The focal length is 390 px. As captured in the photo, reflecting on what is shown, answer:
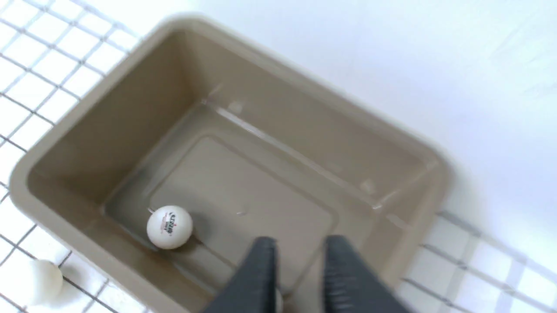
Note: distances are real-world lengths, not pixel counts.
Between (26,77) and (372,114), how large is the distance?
386 mm

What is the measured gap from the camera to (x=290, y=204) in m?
0.398

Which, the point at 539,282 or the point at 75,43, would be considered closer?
the point at 539,282

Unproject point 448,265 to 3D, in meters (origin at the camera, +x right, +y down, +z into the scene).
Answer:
(0.156, 0.098, 0.381)

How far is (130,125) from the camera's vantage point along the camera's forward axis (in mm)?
380

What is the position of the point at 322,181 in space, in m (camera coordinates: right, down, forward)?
(0.037, 0.019, 0.408)

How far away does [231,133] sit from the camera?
427 millimetres

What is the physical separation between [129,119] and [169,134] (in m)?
0.054

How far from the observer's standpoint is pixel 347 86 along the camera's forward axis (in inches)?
13.32

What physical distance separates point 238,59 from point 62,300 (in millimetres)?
267

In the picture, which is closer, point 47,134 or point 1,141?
point 47,134

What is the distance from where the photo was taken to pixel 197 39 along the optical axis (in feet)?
1.214

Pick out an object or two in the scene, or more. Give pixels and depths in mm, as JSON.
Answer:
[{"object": "loose ball", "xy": [41, 281], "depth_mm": 349}, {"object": "boxed ball", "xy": [170, 227], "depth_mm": 356}]

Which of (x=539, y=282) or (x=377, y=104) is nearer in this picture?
(x=377, y=104)

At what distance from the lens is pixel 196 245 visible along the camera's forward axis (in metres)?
0.377

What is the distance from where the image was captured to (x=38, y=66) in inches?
17.76

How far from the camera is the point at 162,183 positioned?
0.400 metres

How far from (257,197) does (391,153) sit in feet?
0.465
